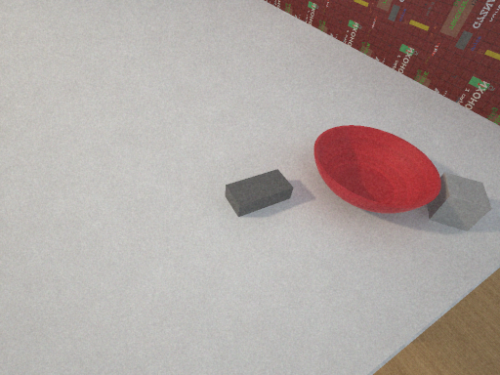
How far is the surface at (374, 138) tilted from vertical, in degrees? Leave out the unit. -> 26
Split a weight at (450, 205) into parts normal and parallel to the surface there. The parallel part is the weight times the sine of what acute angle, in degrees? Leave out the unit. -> 90
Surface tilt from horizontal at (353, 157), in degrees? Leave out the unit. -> 37
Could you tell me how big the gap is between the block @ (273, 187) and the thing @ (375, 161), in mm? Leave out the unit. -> 30
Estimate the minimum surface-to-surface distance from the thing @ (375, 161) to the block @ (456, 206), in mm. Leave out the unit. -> 7
